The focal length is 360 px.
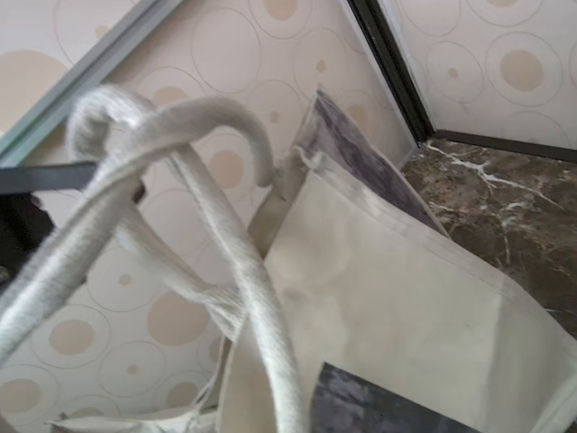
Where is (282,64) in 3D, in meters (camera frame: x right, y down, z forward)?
(-0.009, -0.221, 0.588)

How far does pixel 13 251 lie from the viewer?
0.539 ft

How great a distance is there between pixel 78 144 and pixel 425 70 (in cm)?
60.0

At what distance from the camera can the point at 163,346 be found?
0.621 metres

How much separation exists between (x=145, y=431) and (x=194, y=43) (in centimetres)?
47.1

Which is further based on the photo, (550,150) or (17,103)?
(550,150)

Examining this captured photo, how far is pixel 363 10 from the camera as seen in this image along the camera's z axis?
0.593m

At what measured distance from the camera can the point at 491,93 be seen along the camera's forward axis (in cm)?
54.5

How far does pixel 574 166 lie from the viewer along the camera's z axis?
1.483ft

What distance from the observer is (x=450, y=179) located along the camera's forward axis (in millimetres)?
570

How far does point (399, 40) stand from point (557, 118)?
270mm

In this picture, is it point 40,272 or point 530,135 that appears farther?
point 530,135

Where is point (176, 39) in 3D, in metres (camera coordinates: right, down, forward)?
(-0.151, -0.221, 0.514)

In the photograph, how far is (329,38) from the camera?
61.1cm

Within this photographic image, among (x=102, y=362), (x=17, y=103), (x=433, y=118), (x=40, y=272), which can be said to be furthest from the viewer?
(x=433, y=118)

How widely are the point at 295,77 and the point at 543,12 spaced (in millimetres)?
335

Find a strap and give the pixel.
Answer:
(283, 374)

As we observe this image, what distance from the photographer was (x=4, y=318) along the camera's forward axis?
152 mm
